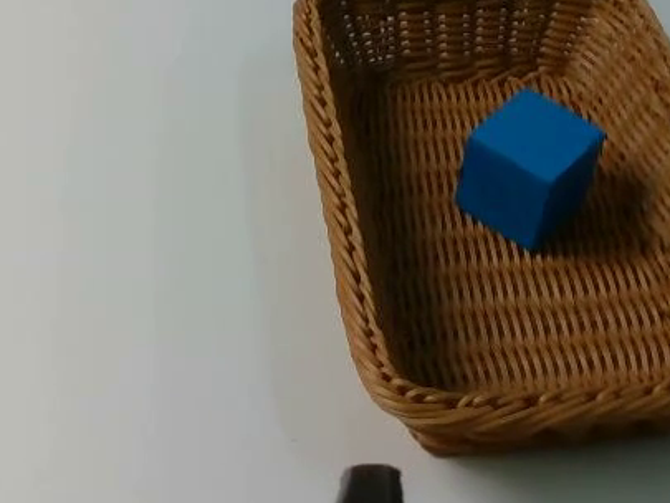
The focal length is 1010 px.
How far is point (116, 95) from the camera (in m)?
0.591
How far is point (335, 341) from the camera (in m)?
0.483
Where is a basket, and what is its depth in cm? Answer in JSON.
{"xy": [669, 311], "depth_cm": 49.2}
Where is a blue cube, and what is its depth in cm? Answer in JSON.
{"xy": [530, 162], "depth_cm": 48.1}
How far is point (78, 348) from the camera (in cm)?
47.3
